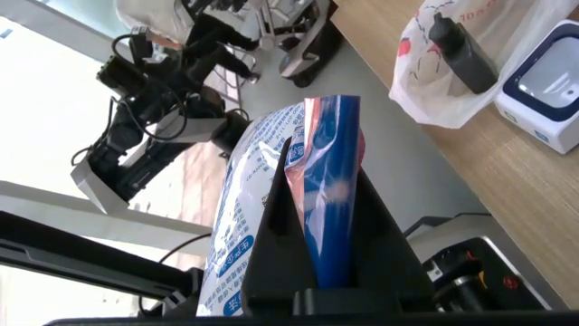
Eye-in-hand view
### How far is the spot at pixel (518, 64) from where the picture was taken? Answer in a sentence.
That's 37.5 centimeters.

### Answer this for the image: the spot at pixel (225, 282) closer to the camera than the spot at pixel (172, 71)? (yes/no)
yes

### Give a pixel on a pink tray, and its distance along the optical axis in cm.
I can't answer that: there isn't a pink tray in the photo.

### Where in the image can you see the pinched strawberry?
I don't see any pinched strawberry in this image.

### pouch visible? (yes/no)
yes

